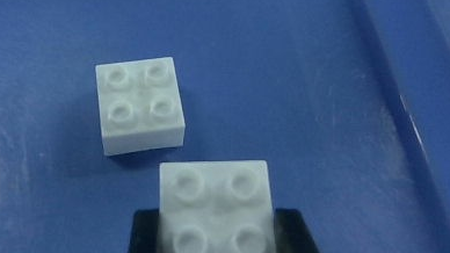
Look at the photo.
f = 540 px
[INFO] distance from camera to the white block @ 140,106: 0.211 metres
[INFO] the white block @ 140,106 width estimate: 0.031 metres
